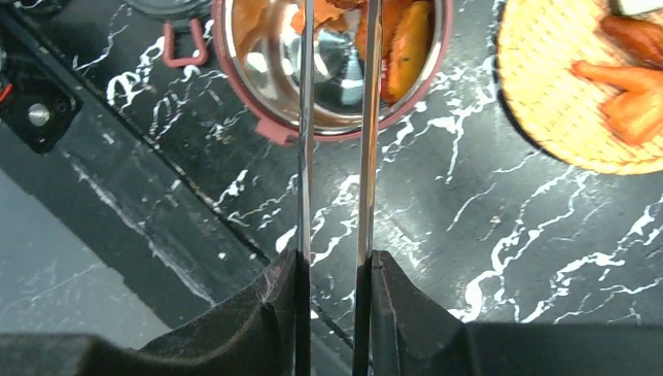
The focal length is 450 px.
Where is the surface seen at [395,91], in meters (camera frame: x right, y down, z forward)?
(0.045, -0.067, 0.309)

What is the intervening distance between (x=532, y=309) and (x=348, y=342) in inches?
6.34

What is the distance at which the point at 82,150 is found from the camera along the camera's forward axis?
432 millimetres

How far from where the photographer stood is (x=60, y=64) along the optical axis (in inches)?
16.80

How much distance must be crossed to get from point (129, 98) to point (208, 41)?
0.302 ft

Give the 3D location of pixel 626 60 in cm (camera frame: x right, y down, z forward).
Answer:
(21.0, -9.1, 30.7)

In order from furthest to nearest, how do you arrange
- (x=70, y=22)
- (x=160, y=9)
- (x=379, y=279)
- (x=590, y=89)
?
(x=70, y=22) → (x=160, y=9) → (x=590, y=89) → (x=379, y=279)

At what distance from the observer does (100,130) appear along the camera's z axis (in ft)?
1.394

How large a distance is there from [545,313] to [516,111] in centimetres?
16.7

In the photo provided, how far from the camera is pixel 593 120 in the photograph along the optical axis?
0.312m

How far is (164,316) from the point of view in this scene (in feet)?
1.428

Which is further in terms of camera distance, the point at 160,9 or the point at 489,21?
the point at 160,9

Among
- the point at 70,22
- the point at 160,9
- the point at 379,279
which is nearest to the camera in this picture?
the point at 379,279

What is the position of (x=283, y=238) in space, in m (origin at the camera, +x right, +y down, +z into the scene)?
(-0.041, 0.045, 0.396)

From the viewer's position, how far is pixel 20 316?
1.565ft

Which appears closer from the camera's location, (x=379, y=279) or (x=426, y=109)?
(x=379, y=279)

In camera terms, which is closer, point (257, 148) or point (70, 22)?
point (257, 148)

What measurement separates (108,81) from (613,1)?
1.341 ft

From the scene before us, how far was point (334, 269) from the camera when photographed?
389 millimetres

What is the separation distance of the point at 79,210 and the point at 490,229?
38.0 centimetres

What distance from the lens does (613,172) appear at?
30.3 cm

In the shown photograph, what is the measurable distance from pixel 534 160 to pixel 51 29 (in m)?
0.434

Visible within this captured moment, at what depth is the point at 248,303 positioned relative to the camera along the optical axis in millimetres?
96
